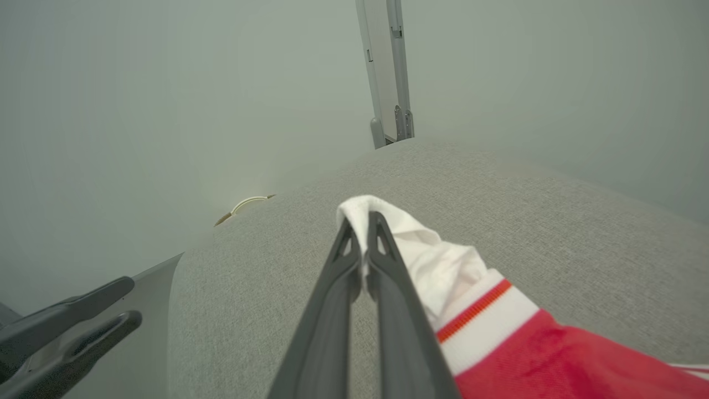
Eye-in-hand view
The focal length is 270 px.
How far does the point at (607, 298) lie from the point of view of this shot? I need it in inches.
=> About 7.6 in
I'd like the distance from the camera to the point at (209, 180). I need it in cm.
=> About 78.6 cm
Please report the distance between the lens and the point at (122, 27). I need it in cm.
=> About 56.4 cm
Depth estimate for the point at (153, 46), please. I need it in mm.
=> About 603 mm
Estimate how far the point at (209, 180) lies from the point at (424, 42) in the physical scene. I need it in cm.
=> About 74.9 cm
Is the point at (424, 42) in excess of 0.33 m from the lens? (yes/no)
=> Yes
